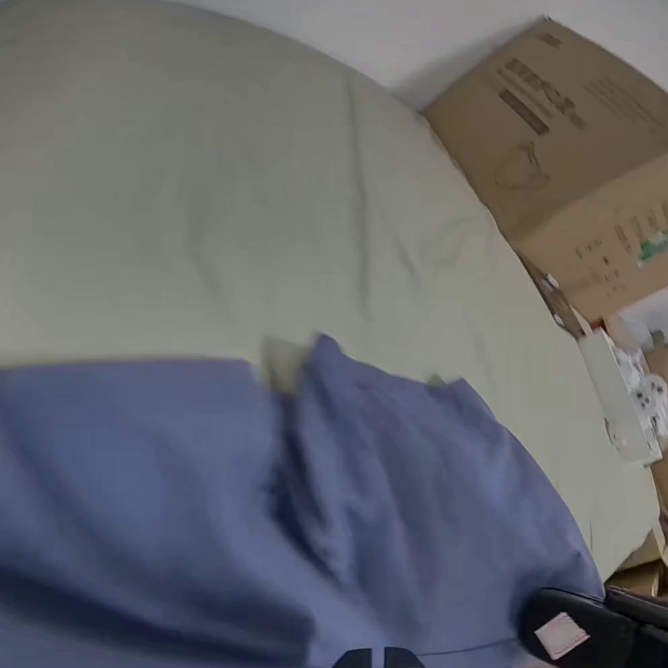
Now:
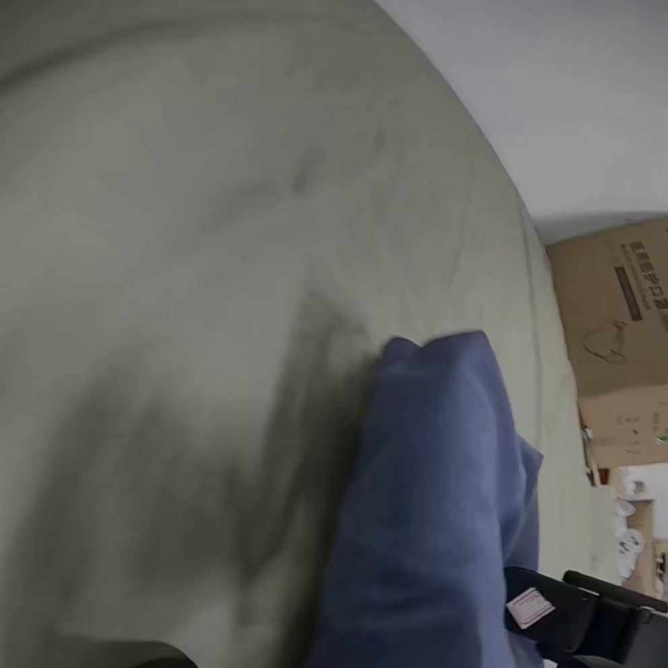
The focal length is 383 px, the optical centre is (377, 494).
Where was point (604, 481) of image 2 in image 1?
[596, 329]
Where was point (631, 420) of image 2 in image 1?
[592, 246]
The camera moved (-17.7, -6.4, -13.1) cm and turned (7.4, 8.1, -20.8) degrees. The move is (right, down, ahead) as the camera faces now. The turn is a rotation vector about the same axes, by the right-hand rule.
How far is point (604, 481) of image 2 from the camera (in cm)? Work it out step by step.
Same point in image 1: (596, 329)
Lens distortion: too large to triangulate
Estimated depth ≈ 122.9 cm
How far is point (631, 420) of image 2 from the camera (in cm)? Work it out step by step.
Same point in image 1: (592, 246)
Lens distortion: too large to triangulate
Estimated depth ≈ 87.5 cm
